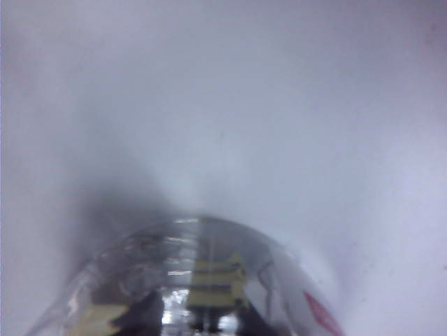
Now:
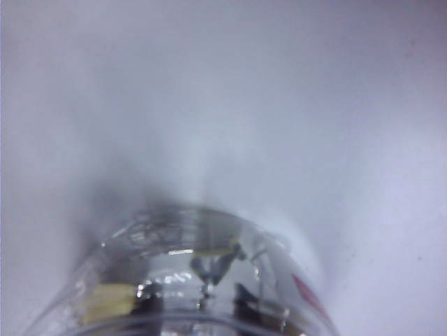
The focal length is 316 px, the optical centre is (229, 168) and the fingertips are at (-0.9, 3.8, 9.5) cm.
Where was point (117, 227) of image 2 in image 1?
[112, 240]
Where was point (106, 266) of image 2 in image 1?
[99, 283]
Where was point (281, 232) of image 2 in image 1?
[290, 242]
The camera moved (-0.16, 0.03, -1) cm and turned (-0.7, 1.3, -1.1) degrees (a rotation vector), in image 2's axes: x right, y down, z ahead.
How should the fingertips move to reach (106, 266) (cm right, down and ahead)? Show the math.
In image 1: (99, 283)
Lens distortion: small
With the camera's turn undone = (99, 283) rotated by (0.7, -1.3, 1.1) degrees = (89, 277)
Shift in x = 89 - 106 = -17 px
Pixels from centre = 89 - 229 = -140 px
Depth = (focal length × move right - pixels from centre × move ahead) / shift = (316 × (-0.16) - (-140) × (-1)) / (-17) = (-50.56 - 140) / (-17) = -190.56 / (-17) = 11.2 cm
Right of the camera = (x - centre x) × depth / focal length = (106 - 229) × 11.2 / 316 = -4.4 cm
Down from the camera = (y - centre y) × depth / focal length = (266 - 168) × 11.2 / 316 = 3.5 cm
Offset = (right, down, depth) - fingertips = (-4.4, 3.5, 11.2) - (-0.9, 3.8, 9.5) = (-3.5, -0.3, 1.7) cm
Between the fingers? no
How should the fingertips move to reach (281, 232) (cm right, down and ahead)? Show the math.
In image 1: (290, 242)
Lens distortion: small
With the camera's turn undone = (290, 242) rotated by (0.7, -1.3, 1.1) degrees = (281, 239)
Shift in y = 239 - 232 = 7 px, too small to triangulate
Depth by eye ≈ 11.9 cm
Right of the camera = (x - centre x) × depth / focal length = (281 - 229) × 11.9 / 316 = 2.0 cm
Down from the camera = (y - centre y) × depth / focal length = (232 - 168) × 11.9 / 316 = 2.4 cm
Offset = (right, down, depth) - fingertips = (2.0, 2.4, 11.9) - (-0.9, 3.8, 9.5) = (2.9, -1.4, 2.4) cm
Between the fingers? no
